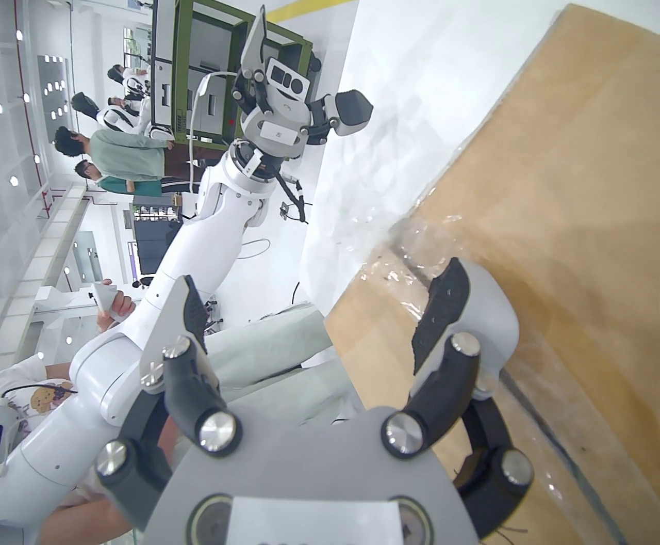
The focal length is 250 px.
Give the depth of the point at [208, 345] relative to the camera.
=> From the lens, the point at [208, 345] is about 0.632 m away.
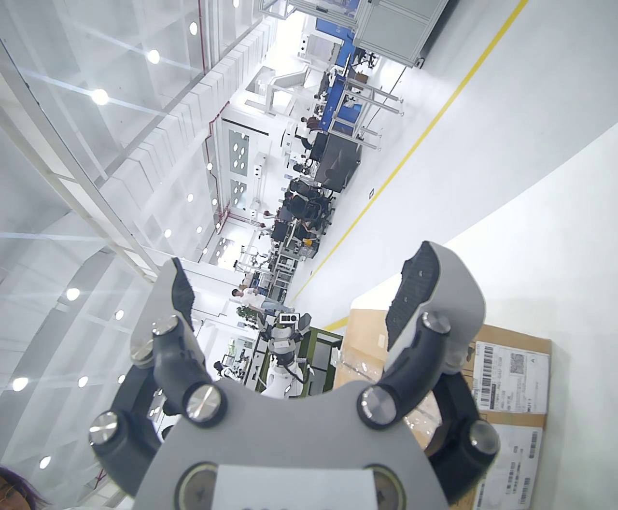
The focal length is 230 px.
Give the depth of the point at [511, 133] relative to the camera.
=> From the lens, the point at [511, 133] is about 1.209 m away.
